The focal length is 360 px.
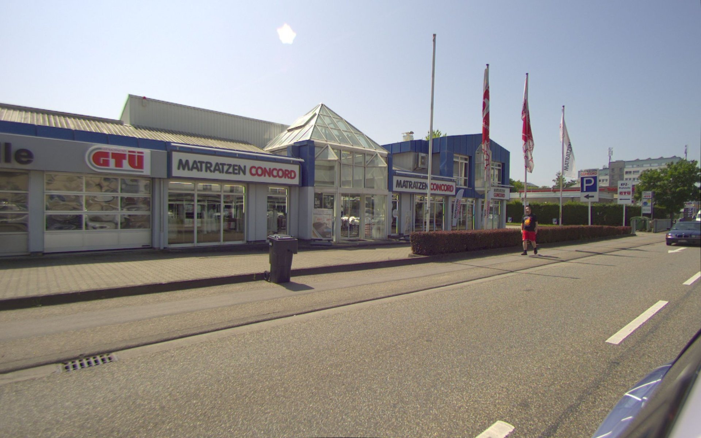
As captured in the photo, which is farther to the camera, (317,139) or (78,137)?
(317,139)

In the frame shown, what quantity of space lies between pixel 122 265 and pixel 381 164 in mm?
12855

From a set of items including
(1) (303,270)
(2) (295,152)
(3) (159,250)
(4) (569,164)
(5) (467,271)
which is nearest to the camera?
(1) (303,270)

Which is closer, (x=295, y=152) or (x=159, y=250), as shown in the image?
(x=159, y=250)

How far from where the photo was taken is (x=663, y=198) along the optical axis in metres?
42.3

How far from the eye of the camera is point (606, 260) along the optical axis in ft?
40.8

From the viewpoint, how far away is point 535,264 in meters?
11.2

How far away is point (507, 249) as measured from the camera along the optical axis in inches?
567

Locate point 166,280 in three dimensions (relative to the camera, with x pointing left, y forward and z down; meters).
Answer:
(3.58, 7.23, 1.27)

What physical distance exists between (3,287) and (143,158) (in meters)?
6.48

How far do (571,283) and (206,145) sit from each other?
1463cm

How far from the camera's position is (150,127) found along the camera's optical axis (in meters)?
17.3

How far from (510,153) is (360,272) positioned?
2620 centimetres

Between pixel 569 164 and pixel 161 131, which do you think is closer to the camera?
pixel 161 131

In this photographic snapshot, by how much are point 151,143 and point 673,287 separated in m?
15.0

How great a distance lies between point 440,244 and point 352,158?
38.3ft

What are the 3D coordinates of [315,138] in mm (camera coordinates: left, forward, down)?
(1424, 16894, -3416)

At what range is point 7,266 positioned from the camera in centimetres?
918

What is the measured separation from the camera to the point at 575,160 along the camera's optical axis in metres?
19.4

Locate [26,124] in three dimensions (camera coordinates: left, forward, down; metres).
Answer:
(10.92, 12.37, -2.97)

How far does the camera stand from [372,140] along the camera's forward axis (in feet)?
66.3

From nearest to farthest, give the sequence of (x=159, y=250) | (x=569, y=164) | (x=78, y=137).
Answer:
(x=78, y=137)
(x=159, y=250)
(x=569, y=164)

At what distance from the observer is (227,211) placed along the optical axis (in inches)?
611
